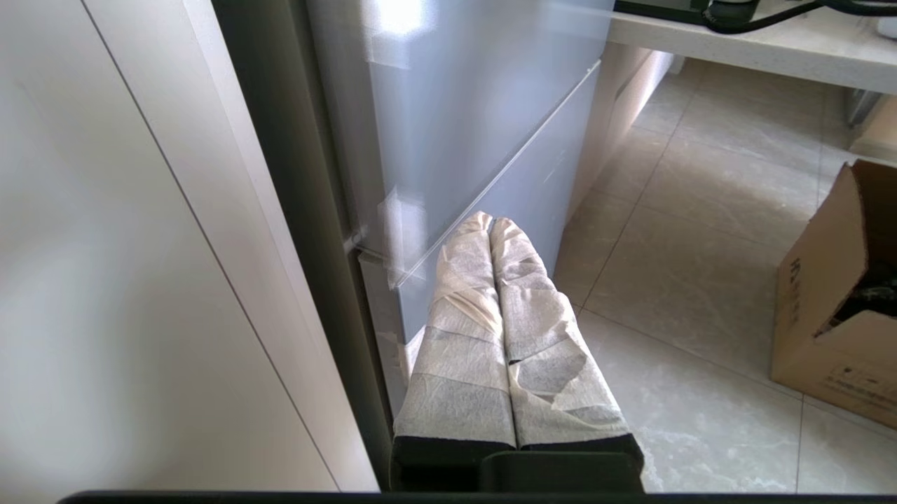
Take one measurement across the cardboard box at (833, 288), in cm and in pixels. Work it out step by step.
Real size ≈ 60.7 cm
Endpoints: (833, 185), (833, 404)
Size in pixels = 404 − 185 = 219 px
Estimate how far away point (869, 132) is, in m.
2.196
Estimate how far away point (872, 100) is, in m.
2.207
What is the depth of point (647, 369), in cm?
128.5
